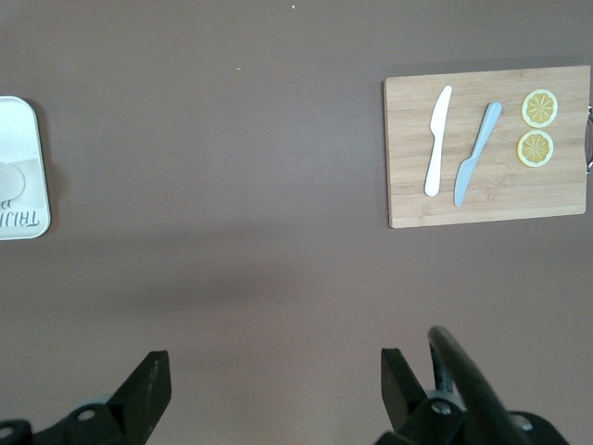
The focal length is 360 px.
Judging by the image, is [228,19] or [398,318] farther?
[398,318]

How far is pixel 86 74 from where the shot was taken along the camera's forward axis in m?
0.553

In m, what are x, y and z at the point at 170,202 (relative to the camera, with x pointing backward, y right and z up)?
(-0.581, -0.209, 0.035)

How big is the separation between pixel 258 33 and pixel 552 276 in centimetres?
63.7

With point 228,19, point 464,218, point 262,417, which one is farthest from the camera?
point 262,417

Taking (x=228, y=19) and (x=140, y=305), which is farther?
(x=140, y=305)

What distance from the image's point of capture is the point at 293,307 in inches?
23.93

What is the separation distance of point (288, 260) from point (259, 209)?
9.8 cm

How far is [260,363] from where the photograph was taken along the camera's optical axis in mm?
618

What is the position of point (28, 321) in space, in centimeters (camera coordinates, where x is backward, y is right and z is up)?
(-59.6, -45.4, -16.3)

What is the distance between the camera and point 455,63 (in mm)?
569

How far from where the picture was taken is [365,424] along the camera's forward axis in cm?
63.7

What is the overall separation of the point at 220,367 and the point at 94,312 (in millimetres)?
233

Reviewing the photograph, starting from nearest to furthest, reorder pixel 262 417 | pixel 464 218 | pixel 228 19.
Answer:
pixel 228 19
pixel 464 218
pixel 262 417

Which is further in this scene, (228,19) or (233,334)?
(233,334)

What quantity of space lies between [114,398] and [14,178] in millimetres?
608

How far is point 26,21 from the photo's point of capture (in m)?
0.541

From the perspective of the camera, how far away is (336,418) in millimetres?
634

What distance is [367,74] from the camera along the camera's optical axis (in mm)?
567

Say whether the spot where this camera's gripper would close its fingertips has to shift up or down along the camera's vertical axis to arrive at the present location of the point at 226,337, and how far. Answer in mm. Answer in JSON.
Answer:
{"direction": "down", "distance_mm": 135}

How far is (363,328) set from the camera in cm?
61.6

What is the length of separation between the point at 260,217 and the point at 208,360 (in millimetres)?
263

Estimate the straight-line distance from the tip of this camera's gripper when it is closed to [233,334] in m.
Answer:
0.475

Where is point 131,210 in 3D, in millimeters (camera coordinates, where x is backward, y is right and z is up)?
(-580, -272, 21)

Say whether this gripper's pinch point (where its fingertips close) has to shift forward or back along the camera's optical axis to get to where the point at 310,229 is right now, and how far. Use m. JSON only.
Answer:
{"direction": "forward", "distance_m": 0.430}

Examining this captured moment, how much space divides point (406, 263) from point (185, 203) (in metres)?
0.379

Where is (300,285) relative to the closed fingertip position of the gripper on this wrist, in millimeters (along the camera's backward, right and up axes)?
(-440, 14, -43)
